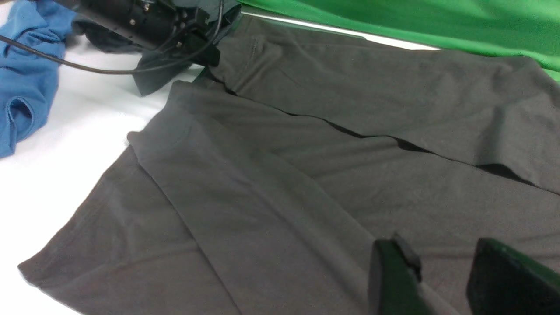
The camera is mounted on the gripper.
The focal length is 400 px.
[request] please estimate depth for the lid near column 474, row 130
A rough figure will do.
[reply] lid not visible
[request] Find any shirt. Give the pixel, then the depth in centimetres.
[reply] column 285, row 175, 45 cm
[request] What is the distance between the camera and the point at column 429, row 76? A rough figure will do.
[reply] 51 cm
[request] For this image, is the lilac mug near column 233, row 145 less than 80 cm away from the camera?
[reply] no lilac mug visible
